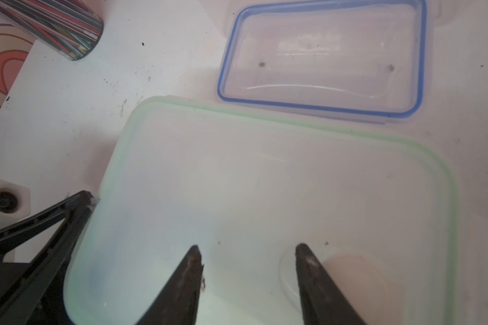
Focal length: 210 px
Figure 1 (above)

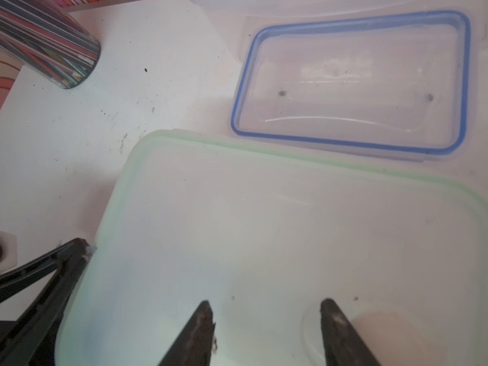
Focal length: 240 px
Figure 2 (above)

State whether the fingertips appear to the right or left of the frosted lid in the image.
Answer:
left
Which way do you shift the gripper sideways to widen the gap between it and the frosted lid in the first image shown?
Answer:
left
